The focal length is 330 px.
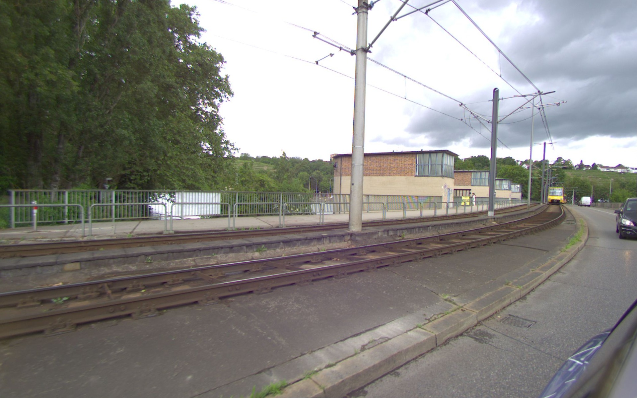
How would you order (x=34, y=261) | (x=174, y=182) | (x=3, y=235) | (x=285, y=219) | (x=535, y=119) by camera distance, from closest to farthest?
1. (x=34, y=261)
2. (x=3, y=235)
3. (x=285, y=219)
4. (x=174, y=182)
5. (x=535, y=119)

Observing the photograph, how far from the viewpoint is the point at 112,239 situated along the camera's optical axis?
27.7 ft

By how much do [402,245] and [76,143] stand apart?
56.6 ft

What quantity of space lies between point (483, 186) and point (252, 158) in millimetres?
46724

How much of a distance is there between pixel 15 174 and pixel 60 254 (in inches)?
636

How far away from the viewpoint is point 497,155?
18224 millimetres

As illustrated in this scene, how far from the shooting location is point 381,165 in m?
35.7

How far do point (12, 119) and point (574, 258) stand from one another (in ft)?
79.7

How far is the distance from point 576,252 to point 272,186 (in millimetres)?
13195

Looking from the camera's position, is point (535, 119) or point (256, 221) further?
point (535, 119)

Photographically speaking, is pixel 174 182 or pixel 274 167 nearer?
pixel 274 167

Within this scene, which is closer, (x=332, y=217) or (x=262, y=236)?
(x=262, y=236)

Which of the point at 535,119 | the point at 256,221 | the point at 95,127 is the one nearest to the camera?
the point at 256,221

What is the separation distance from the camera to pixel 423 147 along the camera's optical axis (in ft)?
115

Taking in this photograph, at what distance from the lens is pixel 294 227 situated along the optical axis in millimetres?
11857

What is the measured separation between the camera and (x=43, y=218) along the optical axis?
11.5 m

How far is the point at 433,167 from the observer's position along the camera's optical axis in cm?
3305

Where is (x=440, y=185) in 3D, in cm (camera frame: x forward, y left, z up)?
(3251, -1246, 95)

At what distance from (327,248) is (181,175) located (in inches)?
715

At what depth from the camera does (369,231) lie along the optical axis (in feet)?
31.6

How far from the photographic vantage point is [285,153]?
20.0 meters

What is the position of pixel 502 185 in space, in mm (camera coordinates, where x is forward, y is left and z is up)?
(76672, -43849, 2259)

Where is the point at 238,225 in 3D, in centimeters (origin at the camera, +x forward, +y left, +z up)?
(1255, 288, -112)
